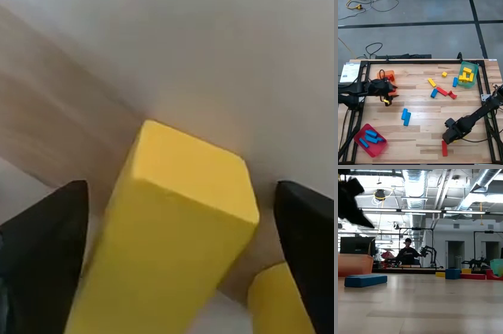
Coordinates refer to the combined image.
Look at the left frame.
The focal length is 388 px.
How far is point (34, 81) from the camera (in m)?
0.102
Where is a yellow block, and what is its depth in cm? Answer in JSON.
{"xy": [174, 225], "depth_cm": 8.0}
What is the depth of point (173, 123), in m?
0.102
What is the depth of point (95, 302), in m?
0.090
